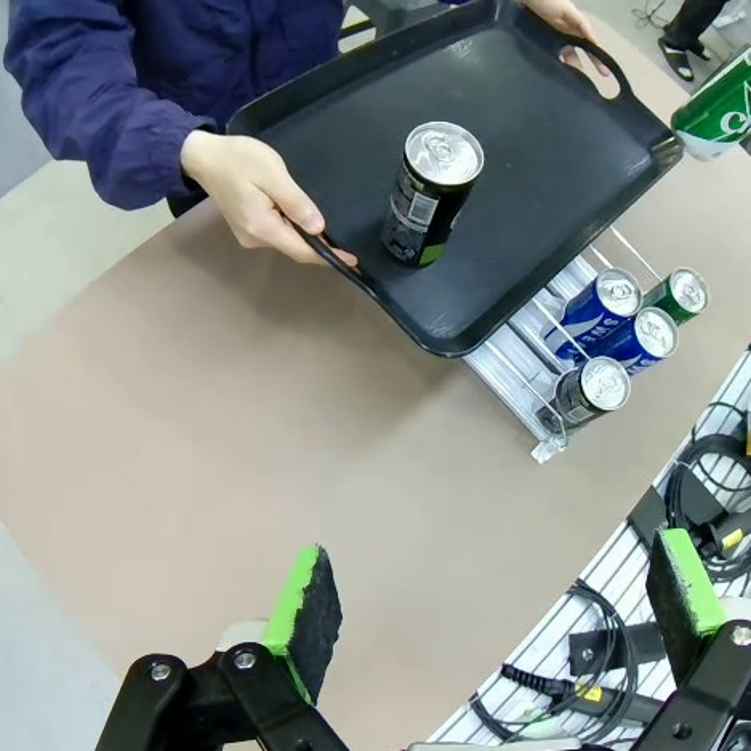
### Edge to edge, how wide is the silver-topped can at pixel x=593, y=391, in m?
0.048 m, roughly.

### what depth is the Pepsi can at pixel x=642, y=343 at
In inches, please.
20.8 in.

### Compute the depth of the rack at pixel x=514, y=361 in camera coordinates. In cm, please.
Somewhere near 64.0 cm.

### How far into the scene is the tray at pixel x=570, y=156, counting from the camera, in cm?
The tray at pixel x=570, y=156 sits about 54.7 cm away.

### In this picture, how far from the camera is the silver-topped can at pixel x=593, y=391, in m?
It's roughly 0.521 m from the lens.

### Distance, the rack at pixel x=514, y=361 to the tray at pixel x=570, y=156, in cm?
Looks like 23.1 cm.

